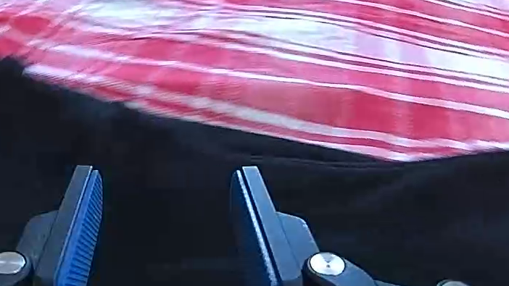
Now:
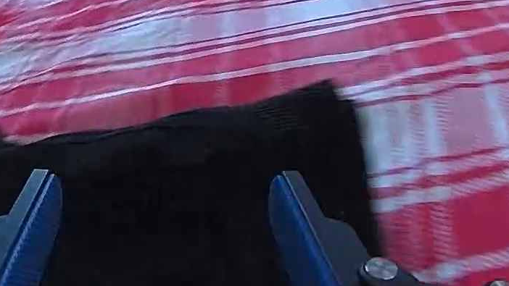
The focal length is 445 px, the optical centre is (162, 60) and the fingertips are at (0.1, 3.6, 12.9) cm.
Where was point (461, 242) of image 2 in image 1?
out of view
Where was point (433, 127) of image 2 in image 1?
out of view
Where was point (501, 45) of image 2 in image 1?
out of view
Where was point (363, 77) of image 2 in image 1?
out of view
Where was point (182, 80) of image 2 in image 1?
[359, 88]
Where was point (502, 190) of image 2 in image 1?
out of view
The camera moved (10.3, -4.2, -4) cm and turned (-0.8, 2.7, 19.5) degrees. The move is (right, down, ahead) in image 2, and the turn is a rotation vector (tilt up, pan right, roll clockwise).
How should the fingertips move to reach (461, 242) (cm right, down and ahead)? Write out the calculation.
In image 1: out of view, so can't triangulate
Estimated depth ≈ 14.1 cm
Right of the camera ≈ 12.3 cm
Down from the camera ≈ 7.5 cm
From the fingertips = (right, down, depth) − fingertips = (12.3, 7.5, 14.1) − (0.1, 3.6, 12.9) = (12.2, 3.9, 1.2) cm
If I closed now, would that point be between the fingertips? no
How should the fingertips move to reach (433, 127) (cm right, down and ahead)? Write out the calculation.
In image 1: out of view, so can't triangulate
Estimated depth ≈ 19.7 cm
Right of the camera ≈ 14.0 cm
Down from the camera ≈ 3.5 cm
From the fingertips = (right, down, depth) − fingertips = (14.0, 3.5, 19.7) − (0.1, 3.6, 12.9) = (13.9, -0.1, 6.8) cm
If I closed now, would that point be between the fingertips? no
